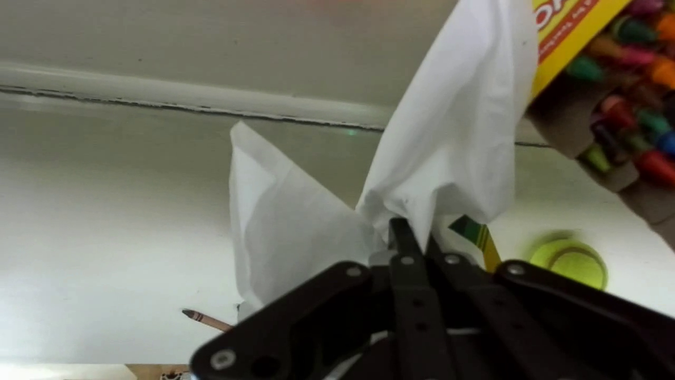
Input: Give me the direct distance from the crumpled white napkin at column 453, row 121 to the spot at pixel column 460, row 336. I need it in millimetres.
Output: around 82 mm
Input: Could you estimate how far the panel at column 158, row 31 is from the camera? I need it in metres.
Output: around 0.209 m
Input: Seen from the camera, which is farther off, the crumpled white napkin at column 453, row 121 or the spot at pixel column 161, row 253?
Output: the spot at pixel column 161, row 253
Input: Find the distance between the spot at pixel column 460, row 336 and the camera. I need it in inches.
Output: around 3.7 in
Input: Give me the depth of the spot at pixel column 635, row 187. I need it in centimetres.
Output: around 14.8 cm
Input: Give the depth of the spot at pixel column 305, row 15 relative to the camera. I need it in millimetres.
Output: around 206 mm
